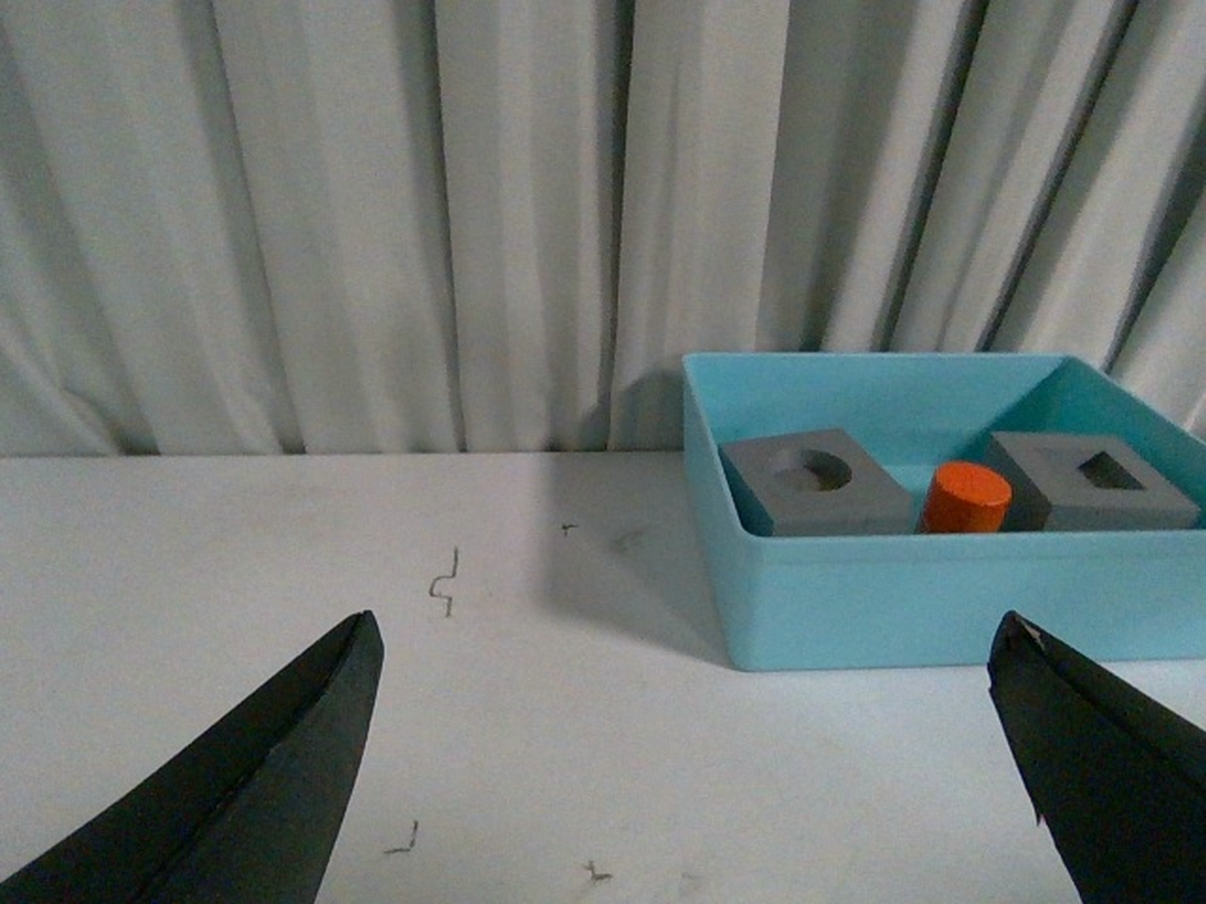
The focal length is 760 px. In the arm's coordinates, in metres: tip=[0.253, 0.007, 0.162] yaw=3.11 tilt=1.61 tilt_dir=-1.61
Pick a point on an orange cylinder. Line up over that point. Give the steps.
Orange cylinder: at (969, 498)
Going straight down, the gripper lands: below the picture
Gap right in the picture ≈ 0.209 m
Gap up in the picture ≈ 0.291 m
Picture right, in the arm's axes = (cos(yaw), sin(yaw)) = (cos(3.11), sin(3.11)) = (-1.000, 0.032)
Picture up, in the arm's axes = (-sin(yaw), cos(yaw)) = (-0.032, -1.000)
Move = gap right × picture right + gap up × picture up = 0.209 × (-1.000, 0.032) + 0.291 × (-0.032, -1.000) = (-0.218, -0.284) m
Goal = tip + move = (0.253, 0.007) + (-0.218, -0.284) = (0.035, -0.277) m
Distance to move = √((-0.218)² + (-0.284)²) = 0.358 m
Lined up before the move (within 0.02 m)? 0.358 ≥ 0.02, so no
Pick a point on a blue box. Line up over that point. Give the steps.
Blue box: at (801, 601)
Going straight down, the gripper lands: below the picture
Gap right in the picture ≈ 0.105 m
Gap up in the picture ≈ 0.236 m
Picture right, in the arm's axes = (cos(yaw), sin(yaw)) = (cos(3.11), sin(3.11)) = (-1.000, 0.032)
Picture up, in the arm's axes = (-sin(yaw), cos(yaw)) = (-0.032, -1.000)
Move = gap right × picture right + gap up × picture up = 0.105 × (-1.000, 0.032) + 0.236 × (-0.032, -1.000) = (-0.113, -0.233) m
Goal = tip + move = (0.253, 0.007) + (-0.113, -0.233) = (0.140, -0.226) m
Distance to move = √((-0.113)² + (-0.233)²) = 0.259 m
Lined up before the move (within 0.02 m)? 0.259 ≥ 0.02, so no
